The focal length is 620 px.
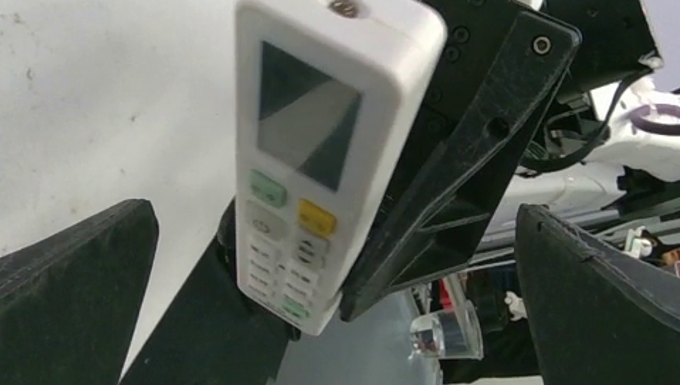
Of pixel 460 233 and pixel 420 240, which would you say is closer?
pixel 420 240

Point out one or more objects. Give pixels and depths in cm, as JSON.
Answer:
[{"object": "remote control", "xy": [324, 115], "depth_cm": 12.0}]

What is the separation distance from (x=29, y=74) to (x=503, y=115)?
0.920 ft

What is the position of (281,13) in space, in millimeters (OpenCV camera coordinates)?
(-10, -31, 106)

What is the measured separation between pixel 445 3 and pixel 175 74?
324mm

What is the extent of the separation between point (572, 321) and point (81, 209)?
0.328 meters

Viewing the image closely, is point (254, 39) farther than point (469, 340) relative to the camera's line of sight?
No

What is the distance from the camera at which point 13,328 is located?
0.091 metres

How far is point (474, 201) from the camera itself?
0.237m

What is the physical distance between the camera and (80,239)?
0.375ft

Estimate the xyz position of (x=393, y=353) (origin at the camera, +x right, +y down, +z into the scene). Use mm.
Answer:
(76, 223, 878)

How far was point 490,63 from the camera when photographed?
230 millimetres

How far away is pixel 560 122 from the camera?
355mm

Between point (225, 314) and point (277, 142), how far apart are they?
37.8cm

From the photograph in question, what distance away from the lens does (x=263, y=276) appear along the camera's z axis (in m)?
0.196

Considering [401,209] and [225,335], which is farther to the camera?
[225,335]

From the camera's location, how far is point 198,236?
483 millimetres

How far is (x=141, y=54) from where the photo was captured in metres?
0.462
